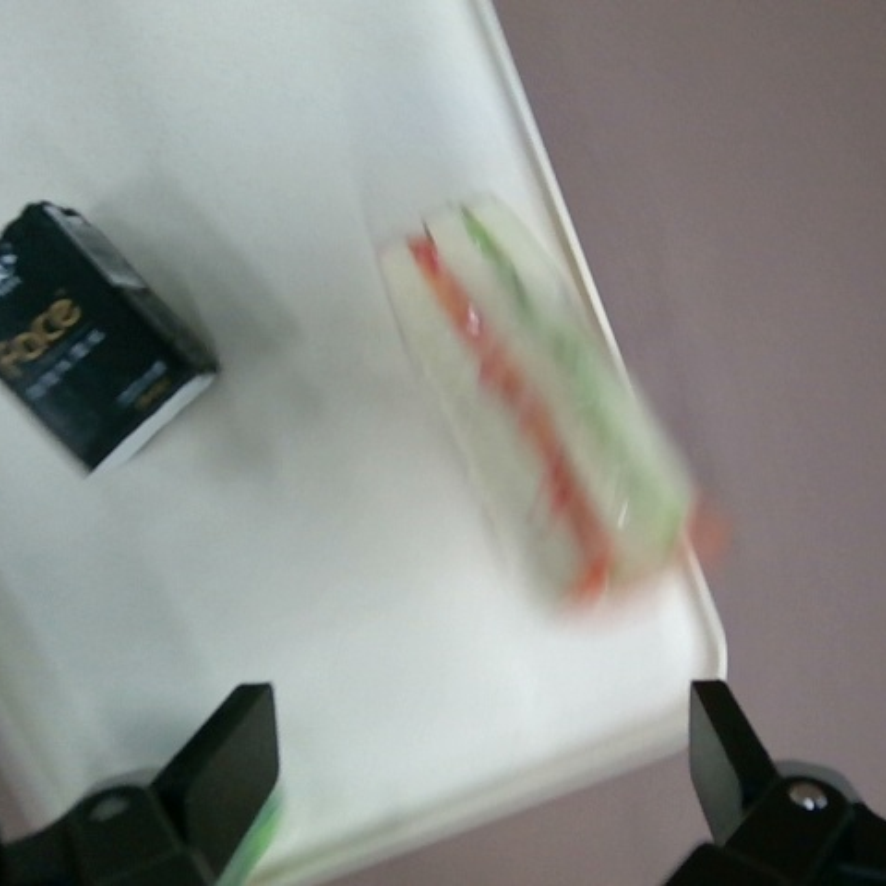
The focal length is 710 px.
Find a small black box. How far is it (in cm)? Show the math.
Position in the image: (72, 335)
Edge pixels: (14, 393), (137, 274)
Apparent size = √((137 − 14)² + (393 − 274)²) = 171 px
Real size ≈ 5.5 cm
Distance = focal length × real size / apparent size = 710 × 5.5 / 171 = 22.8 cm
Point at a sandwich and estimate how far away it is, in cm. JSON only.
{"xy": [538, 427], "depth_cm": 25.9}
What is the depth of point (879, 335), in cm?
27.2
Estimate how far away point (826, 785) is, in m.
0.10
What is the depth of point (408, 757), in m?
0.29
